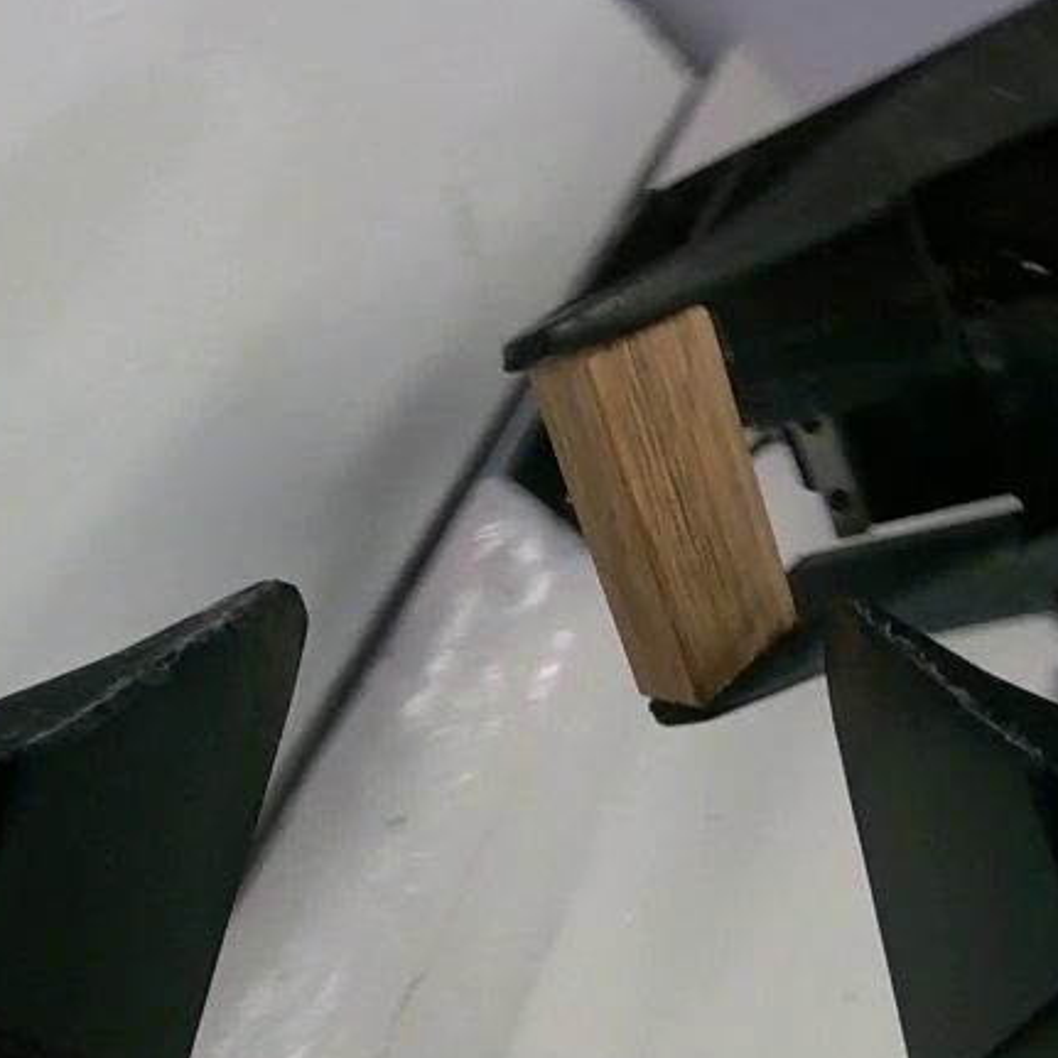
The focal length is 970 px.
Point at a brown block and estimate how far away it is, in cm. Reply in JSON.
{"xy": [641, 416], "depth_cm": 15.3}
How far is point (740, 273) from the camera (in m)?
0.16
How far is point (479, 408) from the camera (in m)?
0.51
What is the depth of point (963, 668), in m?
0.11
